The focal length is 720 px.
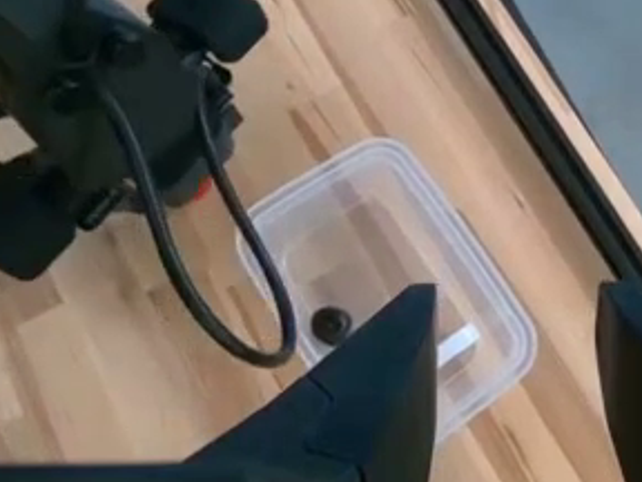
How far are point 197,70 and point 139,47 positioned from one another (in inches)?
1.03

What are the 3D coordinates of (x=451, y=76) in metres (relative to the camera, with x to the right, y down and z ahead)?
(0.098, -0.123, 0.529)

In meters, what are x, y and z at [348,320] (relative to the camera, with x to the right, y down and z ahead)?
(0.020, 0.051, 0.482)

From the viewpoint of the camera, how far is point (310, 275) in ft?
1.610

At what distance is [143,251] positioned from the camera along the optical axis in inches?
19.51

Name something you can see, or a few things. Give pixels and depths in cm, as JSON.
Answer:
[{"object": "tupperware", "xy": [377, 268], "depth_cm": 49.1}]

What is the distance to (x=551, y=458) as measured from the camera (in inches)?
18.02

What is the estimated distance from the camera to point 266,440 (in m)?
0.064

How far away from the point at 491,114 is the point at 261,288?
0.207 m

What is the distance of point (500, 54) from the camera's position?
52.6cm

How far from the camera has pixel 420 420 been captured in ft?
0.274

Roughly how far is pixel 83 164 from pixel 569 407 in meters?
0.332

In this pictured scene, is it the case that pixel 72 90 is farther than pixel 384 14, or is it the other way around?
pixel 384 14

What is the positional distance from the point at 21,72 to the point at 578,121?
1.233ft

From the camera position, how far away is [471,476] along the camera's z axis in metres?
0.456

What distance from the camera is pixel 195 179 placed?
1.111 ft

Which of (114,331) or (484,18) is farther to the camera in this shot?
(484,18)

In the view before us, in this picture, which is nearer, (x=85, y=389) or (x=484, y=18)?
(x=85, y=389)
